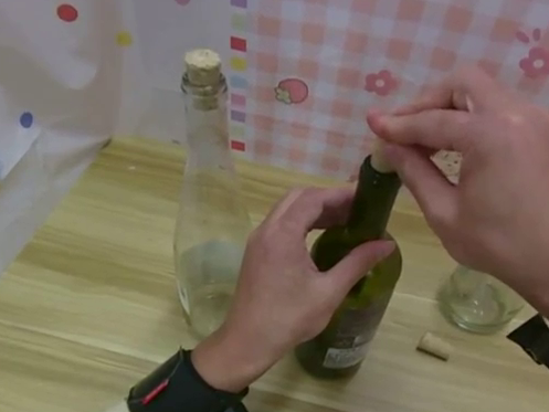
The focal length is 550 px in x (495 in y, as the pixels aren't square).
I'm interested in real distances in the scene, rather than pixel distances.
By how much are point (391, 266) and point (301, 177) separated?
0.346 m

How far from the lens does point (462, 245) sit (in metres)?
0.272

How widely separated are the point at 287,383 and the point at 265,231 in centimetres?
24.0

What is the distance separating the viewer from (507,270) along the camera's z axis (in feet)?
0.850

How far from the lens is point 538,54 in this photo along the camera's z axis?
0.555 meters

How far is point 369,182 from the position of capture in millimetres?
359

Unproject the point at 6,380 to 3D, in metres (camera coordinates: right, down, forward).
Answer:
(-0.258, 0.187, 0.524)

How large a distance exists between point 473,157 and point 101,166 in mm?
591

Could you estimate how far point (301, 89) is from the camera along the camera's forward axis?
67.4cm

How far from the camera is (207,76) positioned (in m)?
0.347

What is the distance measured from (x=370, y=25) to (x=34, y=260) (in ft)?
1.530

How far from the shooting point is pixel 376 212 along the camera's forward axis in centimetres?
38.3

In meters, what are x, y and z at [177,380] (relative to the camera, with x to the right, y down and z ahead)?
(-0.064, 0.128, 0.355)

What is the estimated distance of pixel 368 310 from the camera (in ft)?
1.453

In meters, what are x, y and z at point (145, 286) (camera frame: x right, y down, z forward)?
(-0.148, 0.104, 0.635)

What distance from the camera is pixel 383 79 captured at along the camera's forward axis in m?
0.630
